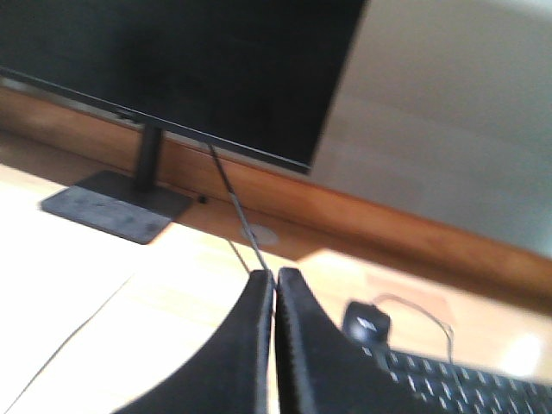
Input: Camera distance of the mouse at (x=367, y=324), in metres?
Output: 0.501
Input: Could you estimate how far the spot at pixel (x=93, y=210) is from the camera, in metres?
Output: 0.619
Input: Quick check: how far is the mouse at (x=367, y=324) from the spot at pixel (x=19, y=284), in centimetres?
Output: 39.1
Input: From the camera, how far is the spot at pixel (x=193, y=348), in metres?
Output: 0.444
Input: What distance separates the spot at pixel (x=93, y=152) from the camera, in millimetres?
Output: 793
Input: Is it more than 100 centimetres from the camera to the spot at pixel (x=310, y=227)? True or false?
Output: false
